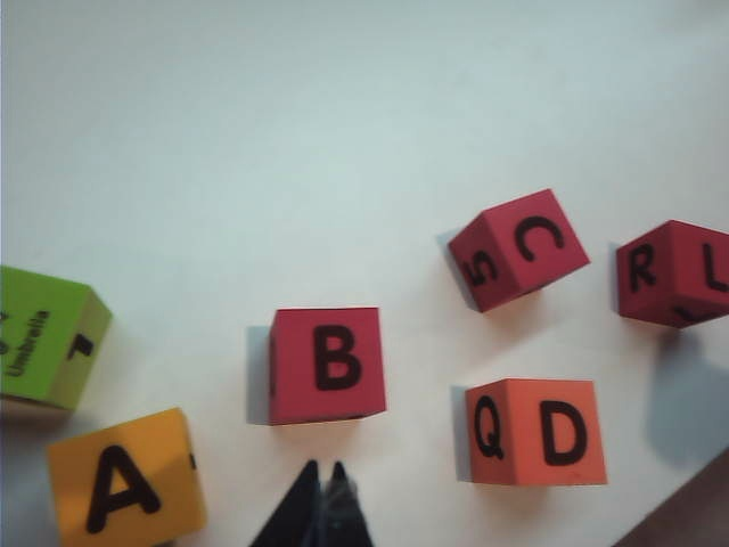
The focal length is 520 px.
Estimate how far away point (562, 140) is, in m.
0.392
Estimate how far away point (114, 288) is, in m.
0.276
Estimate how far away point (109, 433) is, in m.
0.209
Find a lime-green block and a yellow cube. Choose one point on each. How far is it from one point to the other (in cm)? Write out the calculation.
Lime-green block: at (54, 321), depth ~ 21.8 cm
Yellow cube: at (125, 483), depth ~ 20.4 cm
Difference across the image ~ 7.2 cm
Depth difference = 21.8 - 20.4 = 1.4 cm
Straight-line distance = sqrt(difference across the image**2 + depth difference**2) = sqrt(7.2**2 + 1.4**2) = 7.3 cm
